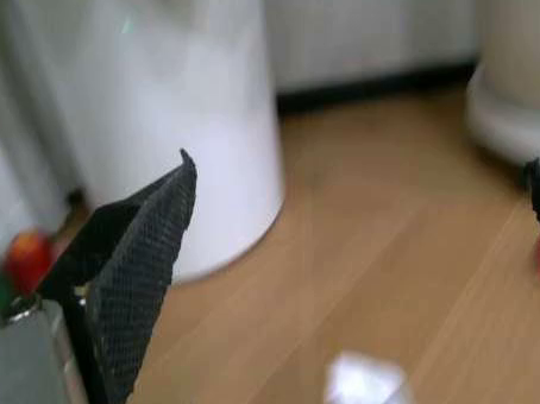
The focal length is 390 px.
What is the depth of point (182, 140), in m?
0.54
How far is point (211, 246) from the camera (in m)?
0.61
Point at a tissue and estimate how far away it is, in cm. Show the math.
Position in the image: (365, 386)
Edges: (326, 389), (407, 389)
Span in pixels = 407 − 326 = 81 px
Actual span ≈ 9.0 cm
Distance from the camera = focal length × actual span ÷ span in pixels = 390 × 9.0 ÷ 81 = 43.3 cm
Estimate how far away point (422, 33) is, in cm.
100.7
